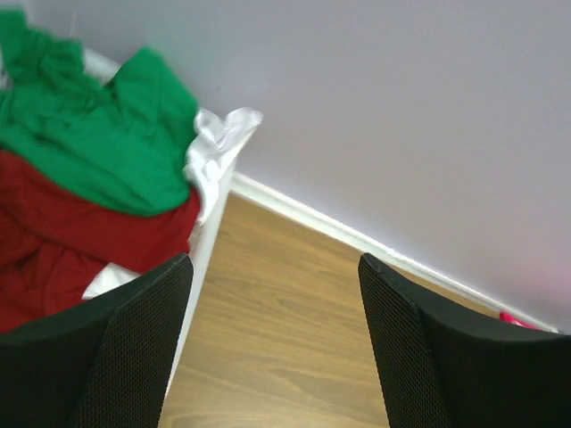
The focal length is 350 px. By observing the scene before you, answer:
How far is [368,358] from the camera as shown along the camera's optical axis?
0.526 metres

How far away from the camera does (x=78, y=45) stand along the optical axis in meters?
0.375

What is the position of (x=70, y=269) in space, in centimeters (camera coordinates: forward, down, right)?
(32.1, 4.8, -20.1)

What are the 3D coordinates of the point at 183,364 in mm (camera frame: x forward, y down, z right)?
(398, 167, -120)

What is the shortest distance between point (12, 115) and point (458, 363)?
0.423 m

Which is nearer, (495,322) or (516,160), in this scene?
(495,322)

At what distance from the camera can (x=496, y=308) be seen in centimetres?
74.3

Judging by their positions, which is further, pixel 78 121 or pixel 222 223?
pixel 222 223

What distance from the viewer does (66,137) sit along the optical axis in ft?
1.057

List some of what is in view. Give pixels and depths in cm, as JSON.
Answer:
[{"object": "dark red t-shirt", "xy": [53, 242], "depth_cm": 31.6}, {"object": "white cloth", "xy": [219, 144], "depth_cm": 40.8}, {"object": "bright green t-shirt", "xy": [90, 134], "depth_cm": 33.5}]

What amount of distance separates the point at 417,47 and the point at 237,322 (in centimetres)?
37.8

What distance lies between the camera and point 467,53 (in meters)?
0.344

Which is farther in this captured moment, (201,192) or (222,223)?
(222,223)

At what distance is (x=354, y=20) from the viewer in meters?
0.336

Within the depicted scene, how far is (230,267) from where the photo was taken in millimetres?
482

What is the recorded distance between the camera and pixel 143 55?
1.278 feet

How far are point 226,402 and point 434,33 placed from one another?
452mm

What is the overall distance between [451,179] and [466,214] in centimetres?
9.0
